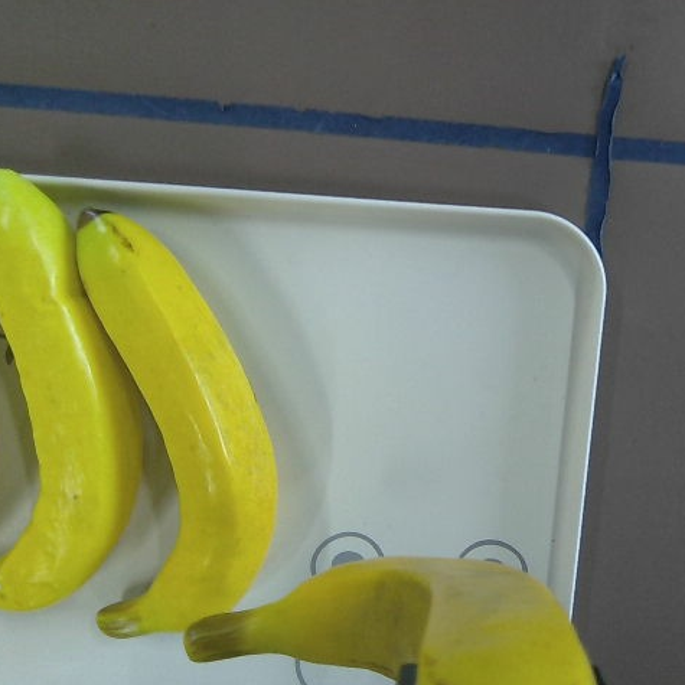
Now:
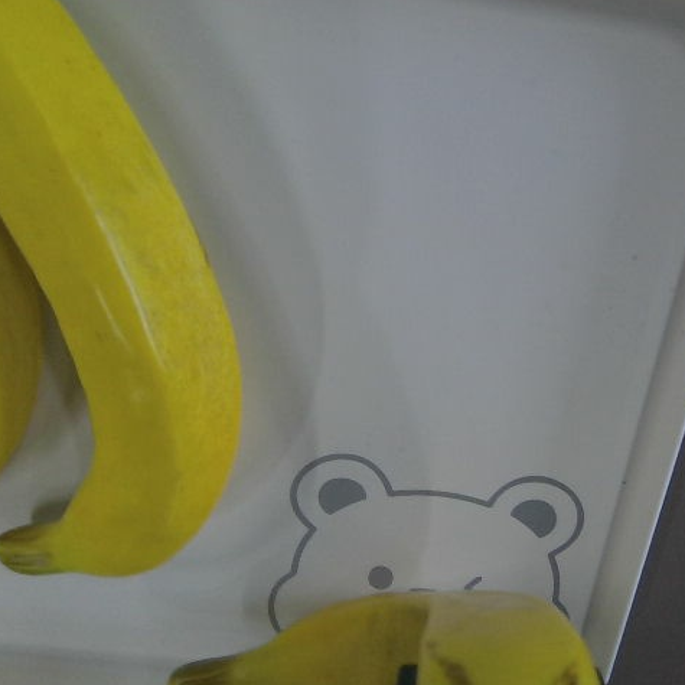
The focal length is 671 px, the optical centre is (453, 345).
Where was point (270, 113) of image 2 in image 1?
[295, 305]
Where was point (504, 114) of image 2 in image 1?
[439, 296]
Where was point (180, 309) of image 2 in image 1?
[241, 429]
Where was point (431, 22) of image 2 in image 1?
[391, 247]
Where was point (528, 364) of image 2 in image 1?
[472, 456]
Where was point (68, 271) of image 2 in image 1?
[175, 408]
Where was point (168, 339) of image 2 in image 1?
[234, 448]
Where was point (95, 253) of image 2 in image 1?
[193, 395]
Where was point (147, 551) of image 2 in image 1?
[212, 606]
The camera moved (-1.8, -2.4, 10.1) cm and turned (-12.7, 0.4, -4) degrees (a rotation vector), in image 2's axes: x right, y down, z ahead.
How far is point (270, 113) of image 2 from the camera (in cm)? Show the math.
In image 1: (295, 305)
Lens distortion: small
With the camera's turn undone = (295, 305) rotated by (12.7, -0.4, 4) degrees = (292, 139)
Shift in y = 139 − 113 = 26 px
Pixels from centre = 139 − 345 = -206 px
Depth = (focal length × move down − pixels from centre × move ahead) ÷ shift = (671 × (-2.4) − (-206) × 10.1) ÷ 26 = (-1610.4 − (-2080.6)) ÷ 26 = 470.2 ÷ 26 = 18.1 cm
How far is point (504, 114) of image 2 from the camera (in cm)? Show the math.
In image 1: (439, 296)
Lens distortion: small
With the camera's turn undone = (439, 296) rotated by (12.7, -0.4, 4) degrees = (443, 140)
Shift in x = 443 − 504 = -61 px
Pixels from centre = 443 − 453 = -10 px
Depth = (focal length × move right − pixels from centre × move ahead) ÷ shift = (671 × (-1.8) − (-10) × 10.1) ÷ (-61) = (-1207.8 − (-101)) ÷ (-61) = -1106.8 ÷ (-61) = 18.1 cm
